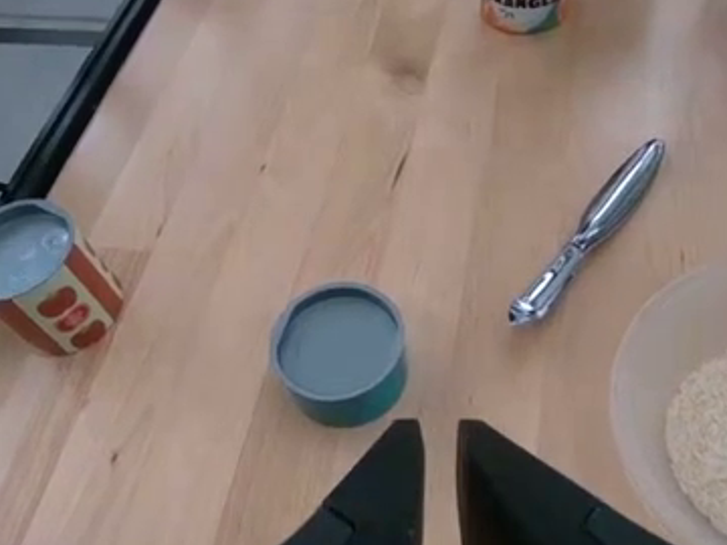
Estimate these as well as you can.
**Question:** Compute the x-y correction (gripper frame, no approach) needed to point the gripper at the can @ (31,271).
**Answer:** left: 186mm / down: 23mm

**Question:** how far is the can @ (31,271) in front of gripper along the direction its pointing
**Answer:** 223mm

